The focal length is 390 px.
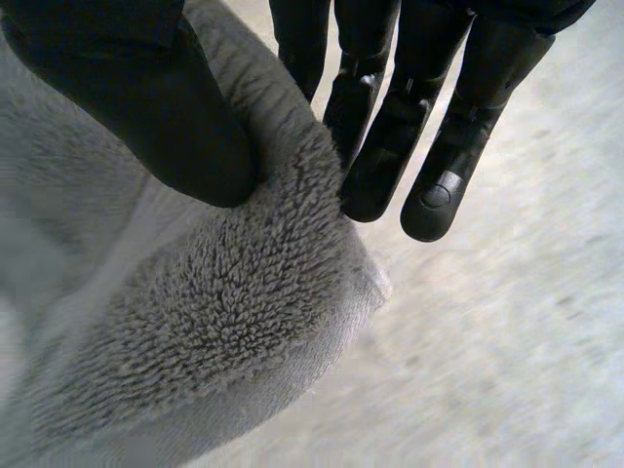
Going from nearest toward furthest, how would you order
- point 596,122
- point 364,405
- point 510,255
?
point 364,405 < point 510,255 < point 596,122

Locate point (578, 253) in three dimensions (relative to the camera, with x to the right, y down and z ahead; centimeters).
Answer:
(43.5, 3.6, 61.3)

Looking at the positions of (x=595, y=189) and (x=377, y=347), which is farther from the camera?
(x=595, y=189)

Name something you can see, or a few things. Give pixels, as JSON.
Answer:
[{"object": "towel", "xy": [215, 321]}]

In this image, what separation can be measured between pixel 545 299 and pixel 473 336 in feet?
0.45

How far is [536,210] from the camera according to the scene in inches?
25.04

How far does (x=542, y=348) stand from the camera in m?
0.55

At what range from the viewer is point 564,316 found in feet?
1.86

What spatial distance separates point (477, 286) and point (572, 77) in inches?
20.52

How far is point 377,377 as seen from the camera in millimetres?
505

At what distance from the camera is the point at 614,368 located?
0.55m

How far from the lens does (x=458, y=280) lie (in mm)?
572

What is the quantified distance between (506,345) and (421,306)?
0.13 metres

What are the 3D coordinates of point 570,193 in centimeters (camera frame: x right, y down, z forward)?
(45.3, -6.5, 65.7)

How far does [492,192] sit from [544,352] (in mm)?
258

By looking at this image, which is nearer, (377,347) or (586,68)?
(377,347)

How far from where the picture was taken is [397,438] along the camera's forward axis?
1.574ft

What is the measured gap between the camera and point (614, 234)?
63.4 cm
